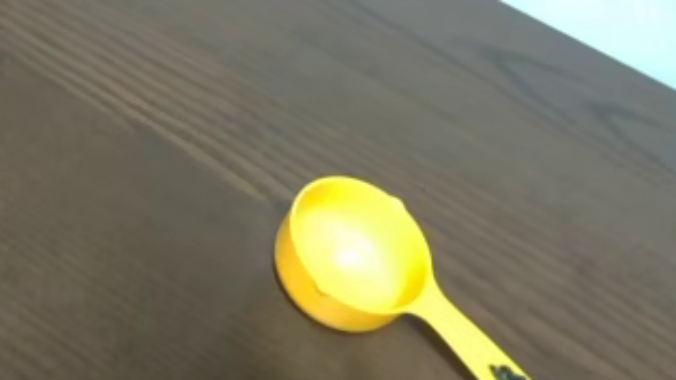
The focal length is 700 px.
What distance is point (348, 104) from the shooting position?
0.405 metres

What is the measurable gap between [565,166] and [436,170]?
0.100 m

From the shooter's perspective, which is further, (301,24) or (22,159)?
(301,24)

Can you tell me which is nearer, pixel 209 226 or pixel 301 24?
pixel 209 226

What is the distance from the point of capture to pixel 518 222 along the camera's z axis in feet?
1.249

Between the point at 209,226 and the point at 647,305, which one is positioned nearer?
the point at 209,226

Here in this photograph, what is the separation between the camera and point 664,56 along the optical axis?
0.573 m

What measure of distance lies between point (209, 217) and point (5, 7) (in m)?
0.171

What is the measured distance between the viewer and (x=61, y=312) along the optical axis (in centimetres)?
24.7

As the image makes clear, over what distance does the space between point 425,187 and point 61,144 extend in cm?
18.5

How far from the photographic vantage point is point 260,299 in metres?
0.283

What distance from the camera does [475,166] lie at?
0.406 metres

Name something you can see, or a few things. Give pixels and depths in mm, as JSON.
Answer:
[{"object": "yellow scoop", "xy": [357, 256], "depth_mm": 301}]

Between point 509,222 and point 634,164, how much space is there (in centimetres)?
14.1

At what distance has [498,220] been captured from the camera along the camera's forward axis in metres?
0.376

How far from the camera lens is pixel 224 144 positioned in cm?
34.3

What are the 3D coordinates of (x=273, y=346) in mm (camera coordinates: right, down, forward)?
(-25, 61, 269)

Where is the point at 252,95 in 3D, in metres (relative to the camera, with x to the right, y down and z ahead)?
(-0.047, -0.051, 0.379)
